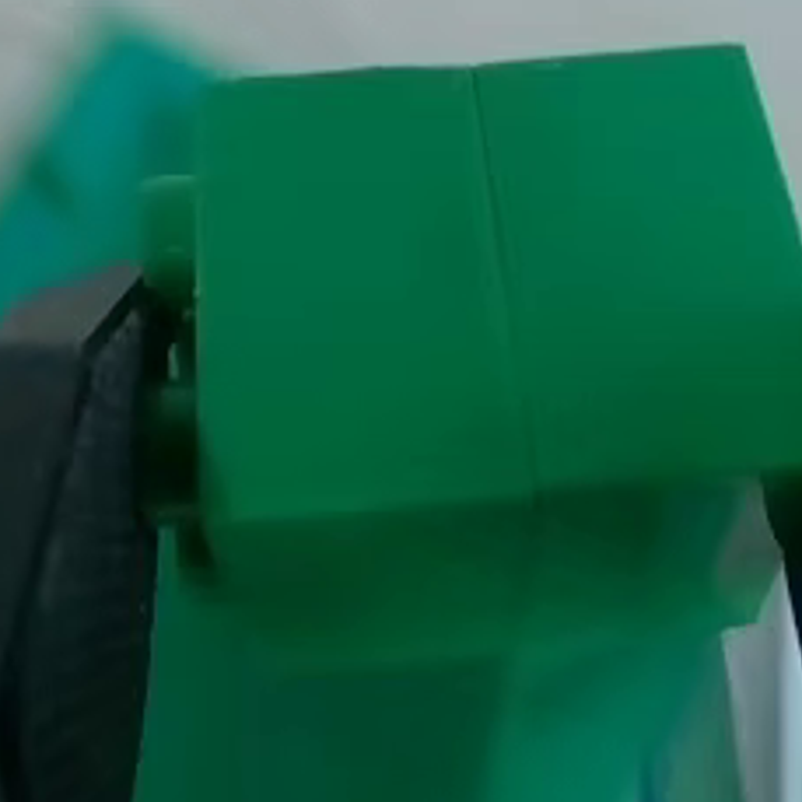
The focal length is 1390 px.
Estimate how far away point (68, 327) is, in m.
0.082
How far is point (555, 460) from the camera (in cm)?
8.1
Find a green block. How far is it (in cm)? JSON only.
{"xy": [365, 478], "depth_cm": 8.1}
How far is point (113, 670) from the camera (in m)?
0.077
